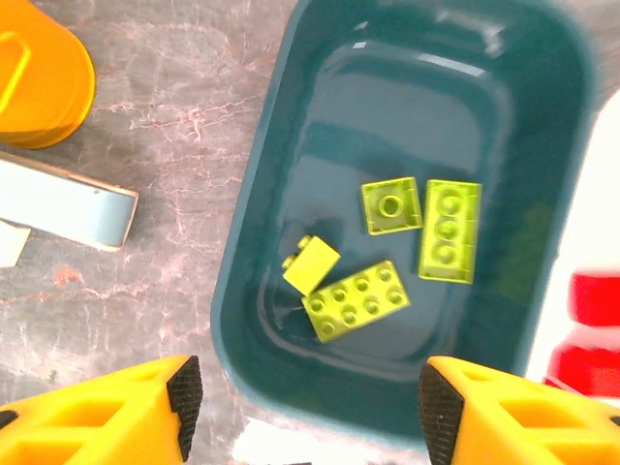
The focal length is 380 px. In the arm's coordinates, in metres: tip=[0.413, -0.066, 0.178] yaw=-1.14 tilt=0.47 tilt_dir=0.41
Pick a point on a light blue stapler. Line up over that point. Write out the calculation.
Light blue stapler: pixel (68, 204)
Going straight down, the gripper lands at: (310, 295)
Gap right in the image: about -0.139 m
Gap up in the image: about 0.055 m
Image right, in the arm's axes = (cos(yaw), sin(yaw)) = (cos(-1.14), sin(-1.14)) = (0.418, -0.909)
Image up, in the arm's axes = (-sin(yaw), cos(yaw)) = (0.909, 0.418)
Move = gap right * image right + gap up * image up = -0.139 * (0.418, -0.909) + 0.055 * (0.909, 0.418) = (-0.008, 0.149) m
Goal = tip + move = (0.413, -0.066) + (-0.008, 0.149) = (0.405, 0.083) m
Length of the move = sqrt((-0.008)^2 + 0.149^2) = 0.149 m
Lined up before the move (within 0.02 m)? 0.149 >= 0.02, so no
